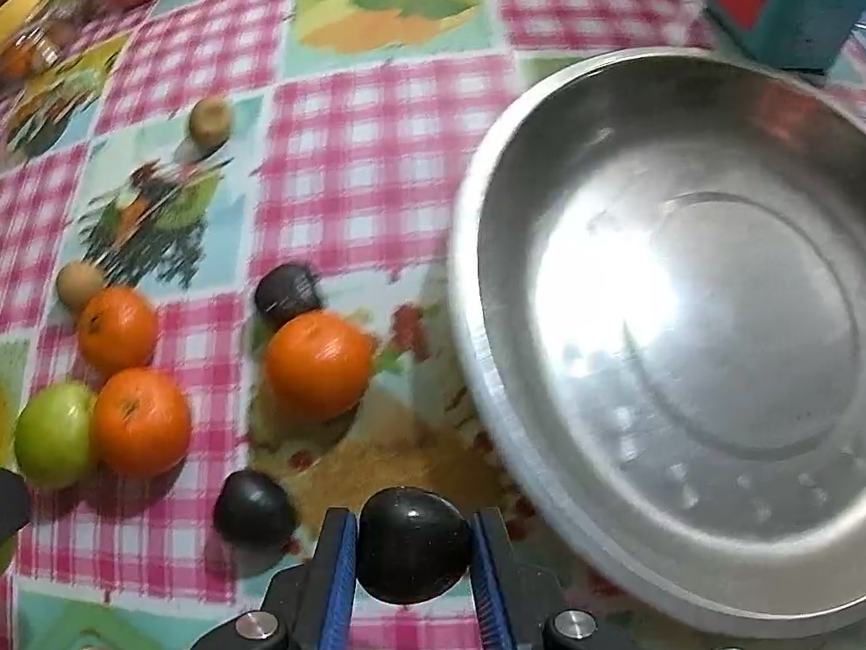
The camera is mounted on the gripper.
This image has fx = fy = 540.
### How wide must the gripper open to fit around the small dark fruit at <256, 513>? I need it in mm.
About 27 mm

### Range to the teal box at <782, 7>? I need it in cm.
About 17.0 cm

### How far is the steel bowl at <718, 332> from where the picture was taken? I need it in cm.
About 17.9 cm

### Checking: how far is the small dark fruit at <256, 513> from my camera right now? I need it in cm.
About 16.4 cm

